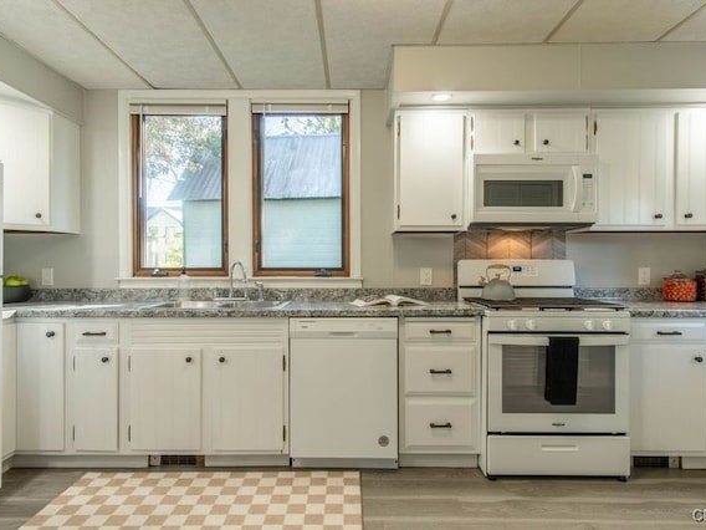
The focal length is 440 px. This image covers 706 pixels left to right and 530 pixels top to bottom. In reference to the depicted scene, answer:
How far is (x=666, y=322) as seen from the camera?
250cm

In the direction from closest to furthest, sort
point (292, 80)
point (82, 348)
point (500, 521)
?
point (500, 521), point (82, 348), point (292, 80)

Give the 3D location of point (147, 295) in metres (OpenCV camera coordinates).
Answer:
(-1.43, 0.21, 3.04)

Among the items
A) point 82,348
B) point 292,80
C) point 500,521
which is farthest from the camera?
point 292,80

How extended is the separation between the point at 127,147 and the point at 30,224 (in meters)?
0.80

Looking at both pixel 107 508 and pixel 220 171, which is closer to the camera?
pixel 107 508

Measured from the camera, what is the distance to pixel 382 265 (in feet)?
10.1

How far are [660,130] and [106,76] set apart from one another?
11.5 feet

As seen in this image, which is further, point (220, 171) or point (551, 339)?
point (220, 171)

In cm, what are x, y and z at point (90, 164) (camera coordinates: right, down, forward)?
(-184, -70, 305)

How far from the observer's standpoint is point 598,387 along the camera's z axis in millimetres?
2412

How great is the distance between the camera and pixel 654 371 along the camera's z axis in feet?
8.19

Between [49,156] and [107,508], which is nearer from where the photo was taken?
[107,508]

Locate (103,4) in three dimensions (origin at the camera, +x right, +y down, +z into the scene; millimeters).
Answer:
(-1187, -1239, 2083)

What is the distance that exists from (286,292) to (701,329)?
2.45 metres

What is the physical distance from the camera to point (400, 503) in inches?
85.5

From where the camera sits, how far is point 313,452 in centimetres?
246

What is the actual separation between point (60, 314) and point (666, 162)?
12.1 ft

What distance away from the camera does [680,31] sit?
2410 millimetres

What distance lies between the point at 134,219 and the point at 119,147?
1.67 feet

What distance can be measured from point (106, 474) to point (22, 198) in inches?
67.6

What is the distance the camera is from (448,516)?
2065 mm

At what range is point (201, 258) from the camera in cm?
312
